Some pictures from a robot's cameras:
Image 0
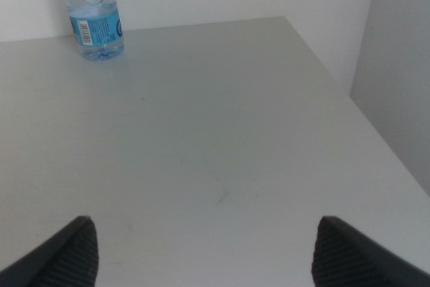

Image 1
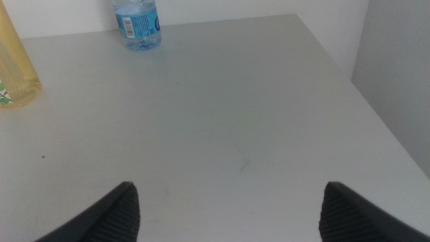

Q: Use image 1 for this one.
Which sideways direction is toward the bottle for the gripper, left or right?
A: left
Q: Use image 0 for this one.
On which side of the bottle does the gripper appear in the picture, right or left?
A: right
